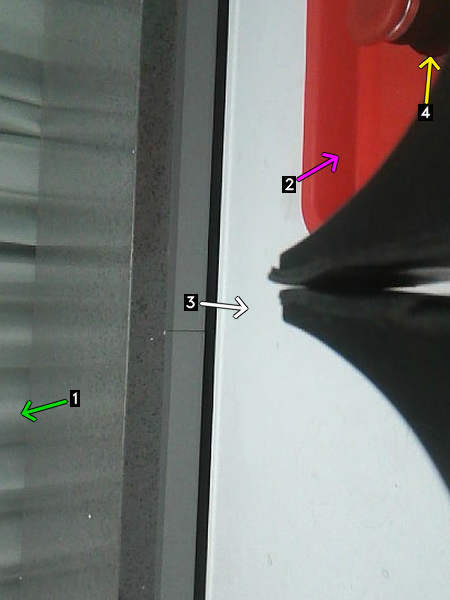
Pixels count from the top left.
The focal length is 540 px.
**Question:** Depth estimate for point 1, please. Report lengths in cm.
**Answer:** 105.1

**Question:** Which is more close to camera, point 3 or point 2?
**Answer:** point 2

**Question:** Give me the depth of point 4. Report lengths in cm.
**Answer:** 30.0

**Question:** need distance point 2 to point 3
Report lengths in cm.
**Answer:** 18.3

